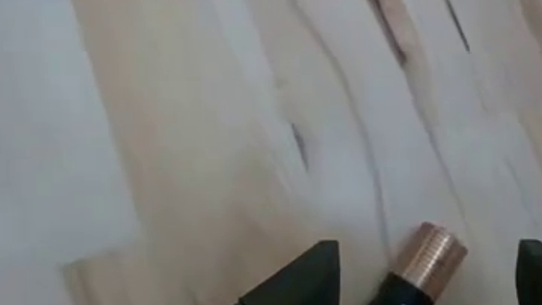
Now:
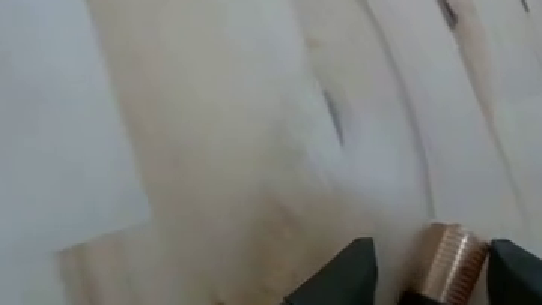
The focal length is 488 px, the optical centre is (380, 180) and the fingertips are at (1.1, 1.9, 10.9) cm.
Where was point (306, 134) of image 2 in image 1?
[275, 161]
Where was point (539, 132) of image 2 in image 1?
[479, 153]
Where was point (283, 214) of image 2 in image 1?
[254, 229]
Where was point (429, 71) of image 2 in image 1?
[383, 103]
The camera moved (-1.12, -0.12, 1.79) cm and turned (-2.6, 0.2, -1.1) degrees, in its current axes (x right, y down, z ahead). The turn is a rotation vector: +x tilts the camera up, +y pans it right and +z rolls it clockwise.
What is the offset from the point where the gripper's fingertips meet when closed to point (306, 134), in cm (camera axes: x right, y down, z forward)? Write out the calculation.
Same point in image 1: (275, 161)
Lens distortion: small
Without the rotation = (275, 161) rotated by (2.6, -0.2, 1.1) degrees = (274, 137)
Disparity in x = 274 − 306 = -32 px
Pixels from centre = 274 − 380 = -106 px
Depth = (focal length × move right − pixels from centre × move ahead) ÷ disparity = (488 × (-1.12) − (-106) × 1.79) ÷ (-32) = (-546.56 − (-189.74)) ÷ (-32) = -356.82 ÷ (-32) = 11.2 cm
Right of the camera = (x − centre x) × depth ÷ focal length = (306 − 380) × 11.2 ÷ 488 = -1.7 cm
Down from the camera = (y − centre y) × depth ÷ focal length = (134 − 180) × 11.2 ÷ 488 = -1.1 cm
From the fingertips = (right, down, depth) − fingertips = (-1.7, -1.1, 11.2) − (1.1, 1.9, 10.9) = (-2.8, -3.0, 0.3) cm
Between the fingers? no
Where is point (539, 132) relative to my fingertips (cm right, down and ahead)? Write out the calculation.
Same point in image 1: (479, 153)
Lens distortion: small
Without the rotation = (479, 153) rotated by (2.6, -0.2, 1.1) degrees = (478, 133)
Disparity in x = 478 − 539 = -61 px
Pixels from centre = 478 − 380 = 98 px
Depth = (focal length × move right − pixels from centre × move ahead) ÷ disparity = (488 × (-1.12) − 98 × 1.79) ÷ (-61) = (-546.56 − 175.42) ÷ (-61) = -721.98 ÷ (-61) = 11.8 cm
Right of the camera = (x − centre x) × depth ÷ focal length = (539 − 380) × 11.8 ÷ 488 = 3.8 cm
Down from the camera = (y − centre y) × depth ÷ focal length = (132 − 180) × 11.8 ÷ 488 = -1.2 cm
From the fingertips = (right, down, depth) − fingertips = (3.8, -1.2, 11.8) − (1.1, 1.9, 10.9) = (2.7, -3.1, 0.9) cm
Between the fingers? no
